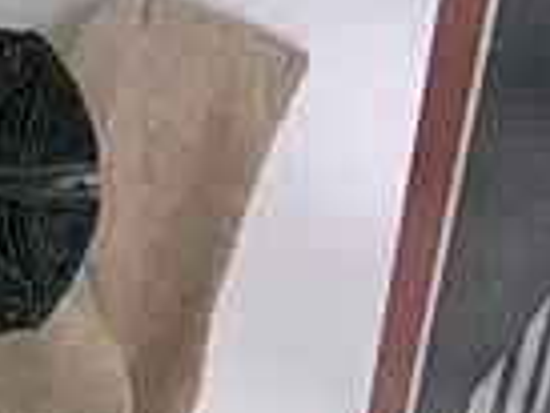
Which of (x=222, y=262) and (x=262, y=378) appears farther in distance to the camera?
(x=262, y=378)

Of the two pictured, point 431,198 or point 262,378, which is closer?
point 262,378

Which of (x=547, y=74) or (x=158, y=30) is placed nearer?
(x=158, y=30)

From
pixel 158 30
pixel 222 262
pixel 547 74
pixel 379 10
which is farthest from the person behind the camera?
pixel 547 74

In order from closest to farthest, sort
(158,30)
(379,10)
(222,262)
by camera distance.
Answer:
(158,30)
(222,262)
(379,10)

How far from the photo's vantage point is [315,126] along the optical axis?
0.54 metres

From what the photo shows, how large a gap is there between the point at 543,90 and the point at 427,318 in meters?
1.31

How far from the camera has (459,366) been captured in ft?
14.30

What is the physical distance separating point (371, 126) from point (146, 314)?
0.24m

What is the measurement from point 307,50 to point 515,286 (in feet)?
15.40

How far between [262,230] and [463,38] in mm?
2578

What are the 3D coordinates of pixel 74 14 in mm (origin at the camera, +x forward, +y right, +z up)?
(358, -79, 77)

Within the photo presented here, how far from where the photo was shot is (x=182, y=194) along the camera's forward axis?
0.43 metres

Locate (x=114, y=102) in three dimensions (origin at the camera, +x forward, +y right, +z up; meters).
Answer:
(0.374, -0.066, 0.044)

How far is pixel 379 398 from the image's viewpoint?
11.220ft

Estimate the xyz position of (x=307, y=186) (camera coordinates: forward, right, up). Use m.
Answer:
(0.557, 0.022, 0.013)

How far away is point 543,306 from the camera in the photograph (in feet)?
19.38

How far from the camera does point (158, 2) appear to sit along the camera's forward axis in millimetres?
380

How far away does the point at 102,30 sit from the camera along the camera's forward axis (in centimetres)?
36.4

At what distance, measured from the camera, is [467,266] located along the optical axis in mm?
3927

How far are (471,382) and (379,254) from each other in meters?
4.26

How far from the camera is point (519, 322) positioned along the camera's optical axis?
17.585 feet

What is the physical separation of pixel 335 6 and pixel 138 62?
172 mm
